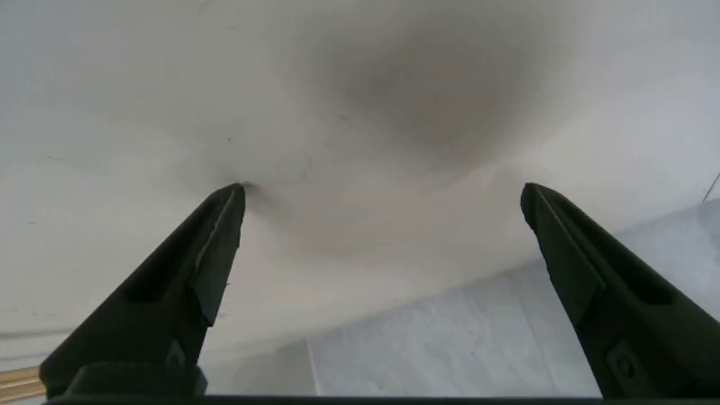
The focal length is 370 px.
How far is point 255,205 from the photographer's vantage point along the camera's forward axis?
15.2cm

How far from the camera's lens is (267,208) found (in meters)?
0.157

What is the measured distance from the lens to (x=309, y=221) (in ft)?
0.582
